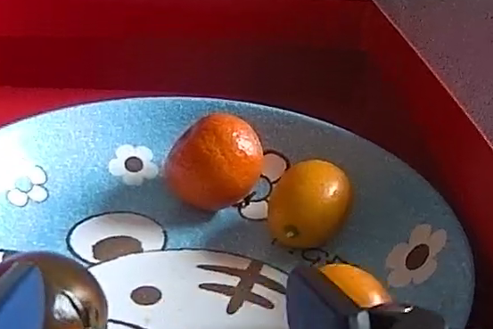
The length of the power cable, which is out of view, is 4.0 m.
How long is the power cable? 4.0 m
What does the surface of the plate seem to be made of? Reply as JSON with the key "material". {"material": "ceramic or plastic"}
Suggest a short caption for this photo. Small fruits on a cartoon plate
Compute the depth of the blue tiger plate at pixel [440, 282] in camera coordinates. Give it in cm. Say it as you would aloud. Twenty centimetres.
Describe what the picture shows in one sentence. A gripper is poised over a blue plate with a cartoon face and white flowers, which holds small orange fruits and a dark round object against a red background.
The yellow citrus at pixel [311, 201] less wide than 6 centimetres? Yes.
